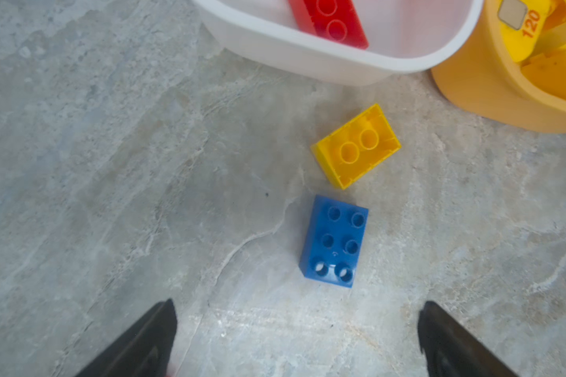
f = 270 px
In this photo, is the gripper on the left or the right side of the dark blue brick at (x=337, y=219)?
left

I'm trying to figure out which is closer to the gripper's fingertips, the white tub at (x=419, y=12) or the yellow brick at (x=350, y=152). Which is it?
the yellow brick

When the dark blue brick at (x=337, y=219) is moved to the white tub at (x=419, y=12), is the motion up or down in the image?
up

